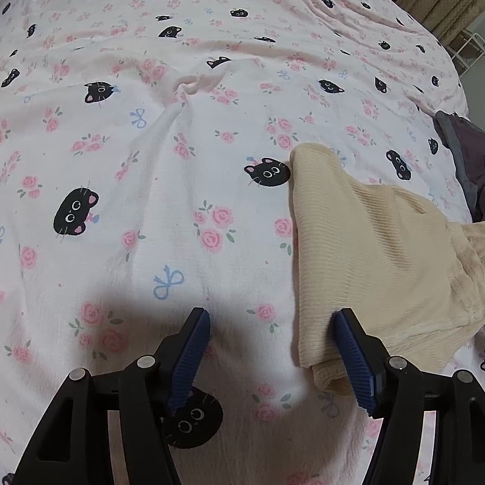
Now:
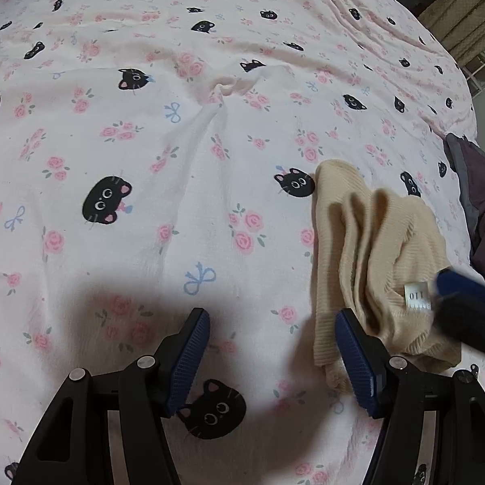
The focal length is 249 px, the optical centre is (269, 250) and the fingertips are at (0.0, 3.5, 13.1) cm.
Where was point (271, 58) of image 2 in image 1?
[239, 53]
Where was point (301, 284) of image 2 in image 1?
[279, 279]
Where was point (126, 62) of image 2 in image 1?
[93, 77]
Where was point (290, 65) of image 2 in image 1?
[259, 57]
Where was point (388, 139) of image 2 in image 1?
[370, 119]
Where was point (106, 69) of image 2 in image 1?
[73, 85]
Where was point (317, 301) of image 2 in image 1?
[300, 296]
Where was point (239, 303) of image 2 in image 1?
[210, 304]
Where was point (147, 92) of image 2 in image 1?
[113, 102]
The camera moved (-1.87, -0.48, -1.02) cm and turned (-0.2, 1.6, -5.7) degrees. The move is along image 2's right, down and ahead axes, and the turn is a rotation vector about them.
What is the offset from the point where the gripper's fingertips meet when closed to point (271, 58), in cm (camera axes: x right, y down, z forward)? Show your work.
Match in image 1: (239, 53)
Lens distortion: too large to triangulate
Estimated depth ≈ 21.4 cm
Right of the camera ≈ 0.3 cm
Down from the camera ≈ -21.1 cm
Offset = (right, down, depth) - fingertips = (0.3, -21.1, 21.4) - (0.0, 3.5, 13.1) = (0.3, -24.6, 8.3) cm
Between the fingers? no
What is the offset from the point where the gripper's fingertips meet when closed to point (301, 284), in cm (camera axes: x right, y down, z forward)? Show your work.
Match in image 1: (279, 279)
Lens distortion: small
Corrected for the turn = (279, 279) rotated by (0.2, -1.6, 5.7) degrees = (269, 279)
Disparity in x = 269 - 301 = -32 px
Pixels from centre = 269 - 269 = 0 px
Depth = (focal length · move right - pixels from centre · move ahead) / disparity = (249 · (-1.87) - 0 · (-1.02)) / (-32) = (-465.63 - 0) / (-32) = -465.63 / (-32) = 14.6 cm
Right of the camera = (x - centre x) · depth / focal length = (301 - 269) · 14.6 / 249 = 1.9 cm
Down from the camera = (y - centre y) · depth / focal length = (284 - 250) · 14.6 / 249 = 2.0 cm
Offset = (right, down, depth) - fingertips = (1.9, 2.0, 14.6) - (0.0, 3.5, 13.1) = (1.9, -1.5, 1.5) cm
Between the fingers? no
